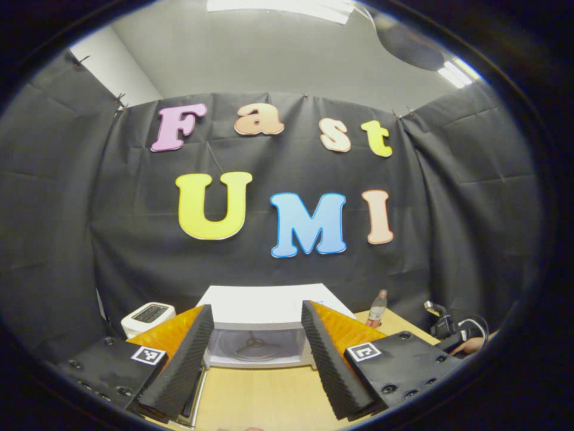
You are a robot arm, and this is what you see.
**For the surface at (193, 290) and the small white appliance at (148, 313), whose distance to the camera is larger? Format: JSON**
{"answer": "surface at (193, 290)"}

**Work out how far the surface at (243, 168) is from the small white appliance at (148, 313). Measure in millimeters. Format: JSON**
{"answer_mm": 781}

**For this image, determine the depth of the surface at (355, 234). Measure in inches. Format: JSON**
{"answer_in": 35.0}

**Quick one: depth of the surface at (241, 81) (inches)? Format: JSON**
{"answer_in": 68.6}

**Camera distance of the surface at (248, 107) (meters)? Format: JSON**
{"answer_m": 0.860}

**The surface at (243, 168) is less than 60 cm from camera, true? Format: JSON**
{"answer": false}

